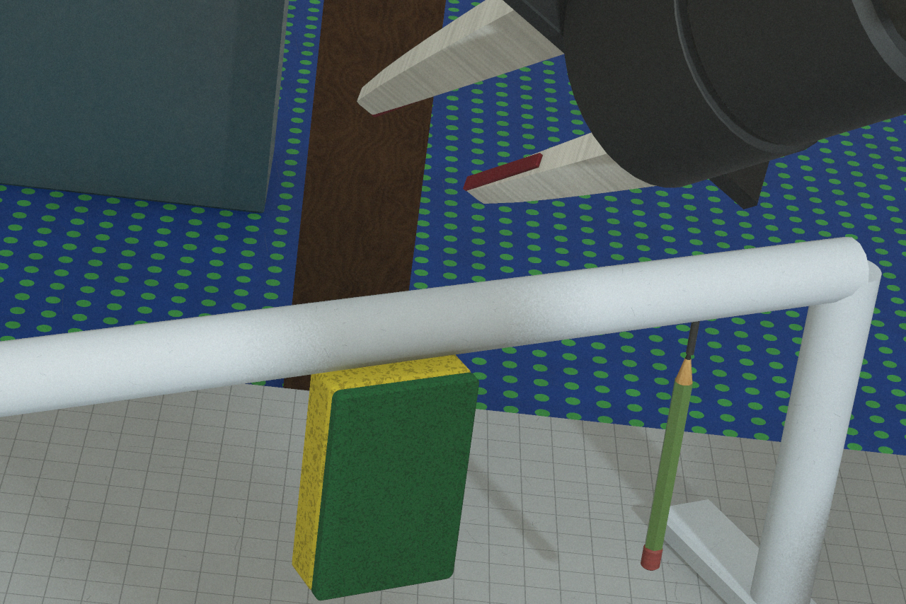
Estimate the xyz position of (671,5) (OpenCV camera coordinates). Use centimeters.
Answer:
(5.5, -7.5, 66.8)

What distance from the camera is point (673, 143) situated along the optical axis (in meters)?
0.686

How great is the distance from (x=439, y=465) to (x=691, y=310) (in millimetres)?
117

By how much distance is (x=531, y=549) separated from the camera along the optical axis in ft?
3.772

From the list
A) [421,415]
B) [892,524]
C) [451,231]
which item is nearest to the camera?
[421,415]

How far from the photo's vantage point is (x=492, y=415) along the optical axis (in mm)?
1252

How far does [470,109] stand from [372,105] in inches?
126.86

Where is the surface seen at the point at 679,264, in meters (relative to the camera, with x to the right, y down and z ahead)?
(0.086, -0.014, 1.001)

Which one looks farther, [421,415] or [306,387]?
[306,387]

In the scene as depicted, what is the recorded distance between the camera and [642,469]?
4.012 ft

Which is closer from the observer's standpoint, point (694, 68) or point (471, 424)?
point (694, 68)

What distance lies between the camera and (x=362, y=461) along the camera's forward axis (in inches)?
37.22

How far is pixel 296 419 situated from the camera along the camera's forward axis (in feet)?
4.023

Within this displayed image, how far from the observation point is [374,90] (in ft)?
2.497

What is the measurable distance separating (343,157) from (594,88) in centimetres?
228.9

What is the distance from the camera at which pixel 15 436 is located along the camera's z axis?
1181 millimetres

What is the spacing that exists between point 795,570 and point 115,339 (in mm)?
341

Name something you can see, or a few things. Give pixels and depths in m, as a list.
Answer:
- sponge (383, 475): 0.953 m
